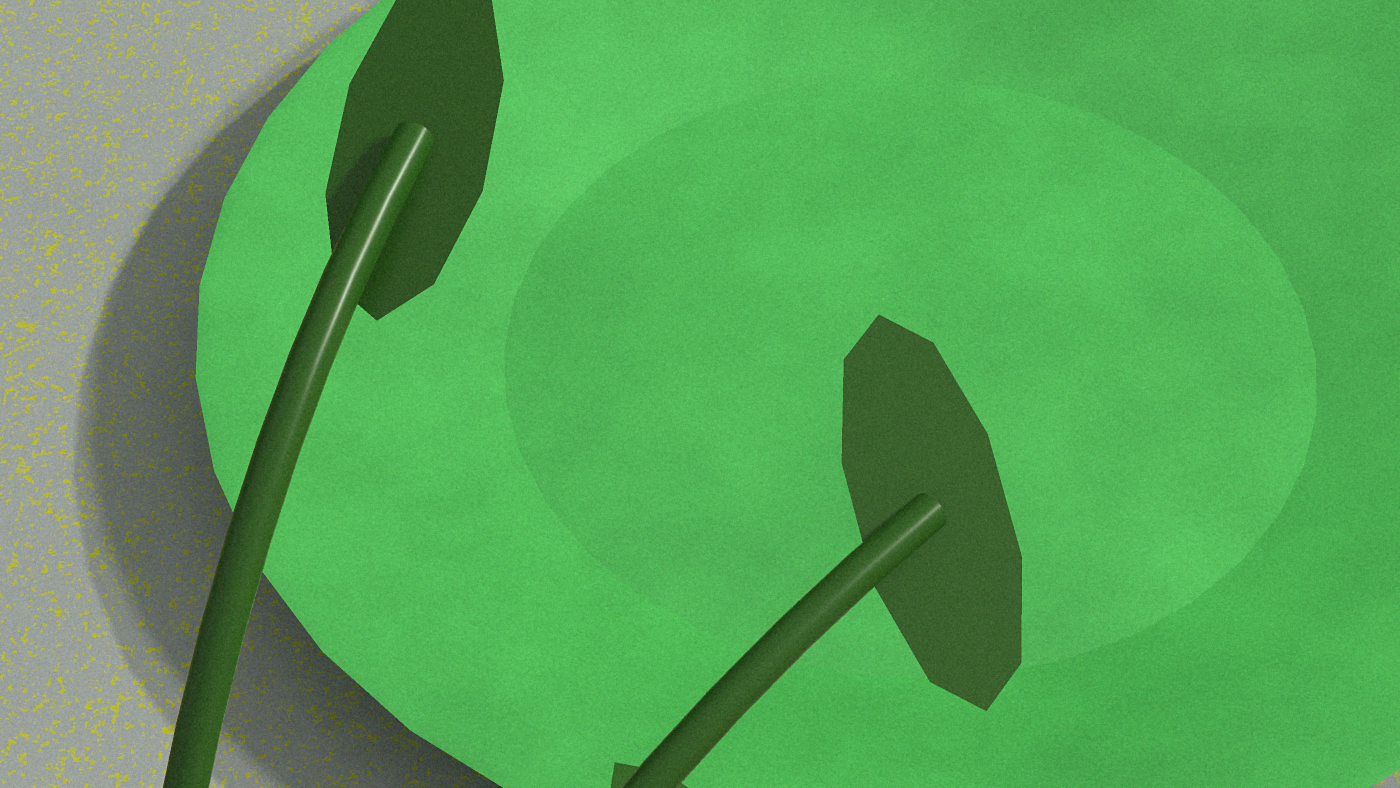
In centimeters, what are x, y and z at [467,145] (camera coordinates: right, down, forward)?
(-2.2, -2.3, 32.6)

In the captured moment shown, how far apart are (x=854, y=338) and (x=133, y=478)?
0.457 feet

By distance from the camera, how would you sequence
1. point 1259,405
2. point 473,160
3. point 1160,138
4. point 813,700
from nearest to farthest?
point 473,160 → point 813,700 → point 1259,405 → point 1160,138

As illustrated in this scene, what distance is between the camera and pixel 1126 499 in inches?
25.53

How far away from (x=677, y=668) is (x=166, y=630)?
3.69 inches

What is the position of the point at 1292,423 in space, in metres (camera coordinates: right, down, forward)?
(0.111, 0.006, 0.661)

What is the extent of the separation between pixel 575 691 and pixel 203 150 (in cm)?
16.8

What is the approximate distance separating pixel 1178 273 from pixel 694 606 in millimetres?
125

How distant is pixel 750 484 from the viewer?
65.2cm

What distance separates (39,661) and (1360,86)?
284 mm

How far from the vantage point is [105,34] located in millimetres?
741

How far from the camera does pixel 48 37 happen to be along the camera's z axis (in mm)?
740

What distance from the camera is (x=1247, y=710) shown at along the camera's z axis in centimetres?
60.5

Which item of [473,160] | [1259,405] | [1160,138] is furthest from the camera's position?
[1160,138]

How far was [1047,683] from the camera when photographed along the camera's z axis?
0.618m

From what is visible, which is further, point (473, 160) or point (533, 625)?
point (533, 625)

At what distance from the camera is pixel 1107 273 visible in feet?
2.254

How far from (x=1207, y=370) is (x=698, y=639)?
0.383ft

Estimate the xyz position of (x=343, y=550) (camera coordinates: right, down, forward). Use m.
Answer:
(-0.063, 0.028, 0.625)

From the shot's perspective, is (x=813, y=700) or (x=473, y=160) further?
(x=813, y=700)

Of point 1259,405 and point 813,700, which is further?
point 1259,405

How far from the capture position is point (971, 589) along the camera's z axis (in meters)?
0.342

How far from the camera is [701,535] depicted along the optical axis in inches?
25.33
